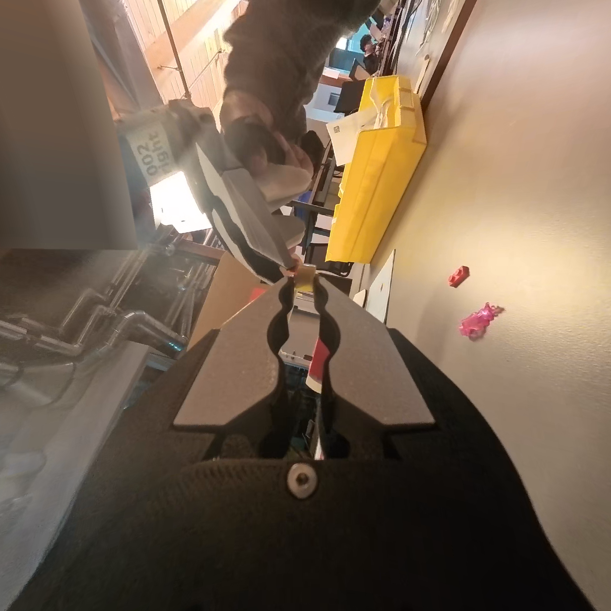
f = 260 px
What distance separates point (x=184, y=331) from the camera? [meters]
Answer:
3.74
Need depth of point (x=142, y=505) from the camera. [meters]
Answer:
0.05
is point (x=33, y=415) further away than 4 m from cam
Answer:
no
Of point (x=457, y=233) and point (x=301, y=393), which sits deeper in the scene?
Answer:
point (x=301, y=393)
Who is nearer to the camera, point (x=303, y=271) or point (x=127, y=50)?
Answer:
point (x=303, y=271)
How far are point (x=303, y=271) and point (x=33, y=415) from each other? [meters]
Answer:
3.44
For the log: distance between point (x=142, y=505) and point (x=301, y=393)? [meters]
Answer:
4.60
